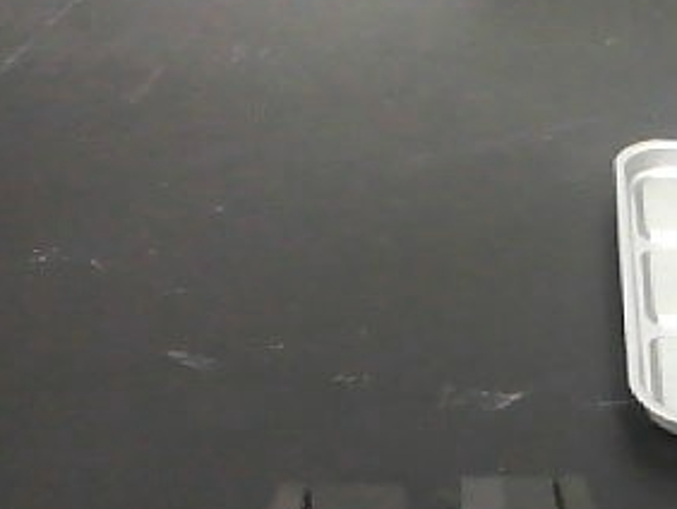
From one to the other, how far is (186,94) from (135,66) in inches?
1.47

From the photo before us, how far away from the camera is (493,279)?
36.6 cm

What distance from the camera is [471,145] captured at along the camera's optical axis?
43.5 centimetres

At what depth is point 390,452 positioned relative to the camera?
1.016ft

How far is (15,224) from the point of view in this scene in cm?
41.1

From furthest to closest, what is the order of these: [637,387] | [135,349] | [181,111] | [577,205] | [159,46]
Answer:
[159,46], [181,111], [577,205], [135,349], [637,387]

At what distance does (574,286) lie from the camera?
1.182ft

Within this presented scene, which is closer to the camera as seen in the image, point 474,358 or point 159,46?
point 474,358

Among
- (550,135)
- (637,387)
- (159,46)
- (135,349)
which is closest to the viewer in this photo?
(637,387)

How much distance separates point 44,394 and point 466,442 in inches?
4.71

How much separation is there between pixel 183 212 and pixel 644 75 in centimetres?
19.5

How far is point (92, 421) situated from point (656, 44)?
0.293m

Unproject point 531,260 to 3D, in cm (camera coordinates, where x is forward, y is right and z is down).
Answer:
(37.3, 6.2, 0.2)

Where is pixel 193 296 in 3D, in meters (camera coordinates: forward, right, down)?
(0.371, -0.045, 0.013)

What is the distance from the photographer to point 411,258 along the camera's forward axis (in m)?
0.380

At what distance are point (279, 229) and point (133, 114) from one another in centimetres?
10.6

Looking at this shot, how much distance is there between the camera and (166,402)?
0.332 m

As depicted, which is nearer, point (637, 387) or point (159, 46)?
point (637, 387)

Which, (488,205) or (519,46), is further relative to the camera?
(519,46)

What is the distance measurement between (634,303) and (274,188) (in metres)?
0.142

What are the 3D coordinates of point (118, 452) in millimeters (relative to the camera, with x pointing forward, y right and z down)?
(318, -57, 52)

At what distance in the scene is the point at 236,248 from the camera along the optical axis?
0.392 metres

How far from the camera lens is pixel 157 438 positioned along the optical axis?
32.1 centimetres
